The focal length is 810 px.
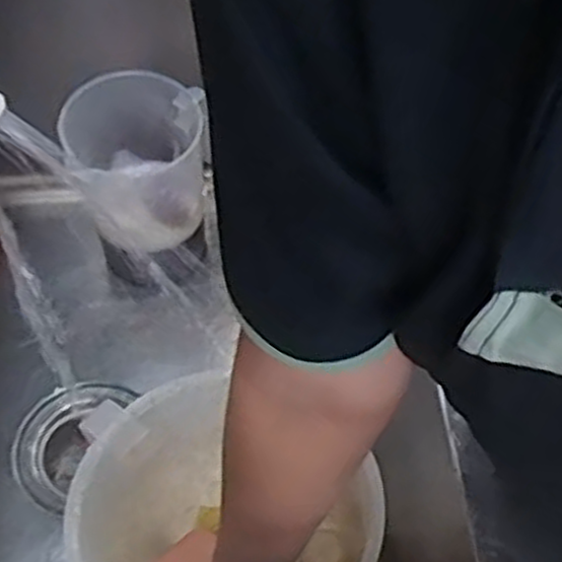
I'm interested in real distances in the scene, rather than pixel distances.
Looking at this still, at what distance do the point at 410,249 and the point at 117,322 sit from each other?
0.67 metres

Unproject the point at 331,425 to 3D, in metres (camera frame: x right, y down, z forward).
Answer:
(0.024, 0.070, 0.385)

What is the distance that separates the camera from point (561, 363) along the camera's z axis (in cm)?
22.7

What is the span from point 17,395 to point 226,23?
0.69 metres

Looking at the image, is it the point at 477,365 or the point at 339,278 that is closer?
the point at 477,365

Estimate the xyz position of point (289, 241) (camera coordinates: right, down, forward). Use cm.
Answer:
(0.3, -1.4, 29.6)

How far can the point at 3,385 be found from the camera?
847 millimetres

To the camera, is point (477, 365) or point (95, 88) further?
point (95, 88)

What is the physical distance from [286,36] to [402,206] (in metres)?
0.06

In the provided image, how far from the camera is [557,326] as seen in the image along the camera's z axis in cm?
22.0

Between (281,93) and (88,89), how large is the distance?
2.006 ft

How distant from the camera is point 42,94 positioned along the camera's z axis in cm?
87.2

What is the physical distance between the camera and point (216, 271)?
94.1 centimetres

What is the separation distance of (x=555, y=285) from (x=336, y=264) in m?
0.09

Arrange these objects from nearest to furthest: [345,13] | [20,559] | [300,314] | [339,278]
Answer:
1. [345,13]
2. [339,278]
3. [300,314]
4. [20,559]

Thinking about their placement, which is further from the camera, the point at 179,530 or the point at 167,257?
the point at 167,257

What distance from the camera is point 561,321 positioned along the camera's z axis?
0.715 feet

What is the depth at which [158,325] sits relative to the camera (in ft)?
2.93

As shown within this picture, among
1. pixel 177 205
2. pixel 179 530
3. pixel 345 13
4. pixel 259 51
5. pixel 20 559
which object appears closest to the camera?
pixel 345 13

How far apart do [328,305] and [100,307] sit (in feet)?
2.08

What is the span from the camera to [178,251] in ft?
2.97

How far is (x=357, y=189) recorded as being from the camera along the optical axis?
246 millimetres

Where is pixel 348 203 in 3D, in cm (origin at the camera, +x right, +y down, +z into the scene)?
(2.1, -2.4, 25.7)
